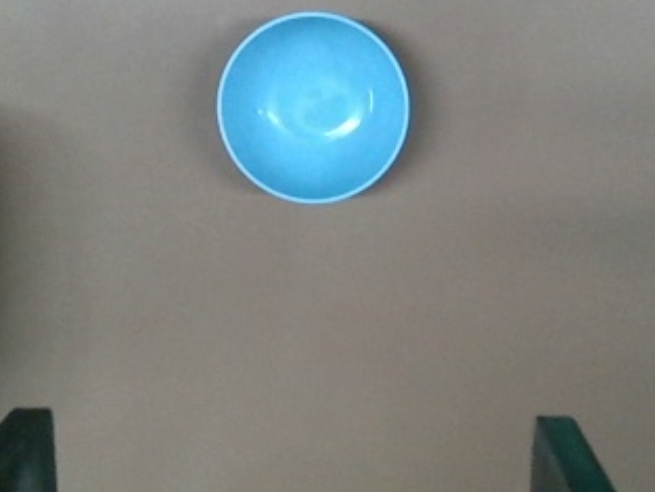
- which farther the spot at x=354, y=63 or the spot at x=78, y=474: The spot at x=78, y=474.
- which farther the spot at x=273, y=363 or the spot at x=622, y=40: The spot at x=273, y=363.
- which farther the spot at x=250, y=277 or the spot at x=628, y=9: The spot at x=250, y=277.
- camera depth of the spot at x=386, y=298: 66 centimeters.
